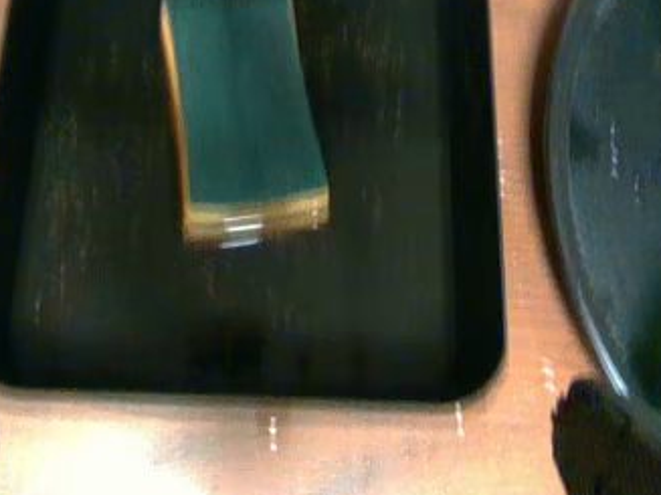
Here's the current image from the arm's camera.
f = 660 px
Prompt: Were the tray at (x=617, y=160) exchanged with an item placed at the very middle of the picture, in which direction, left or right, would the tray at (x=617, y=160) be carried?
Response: left

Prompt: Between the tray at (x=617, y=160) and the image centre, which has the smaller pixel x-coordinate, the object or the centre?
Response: the centre

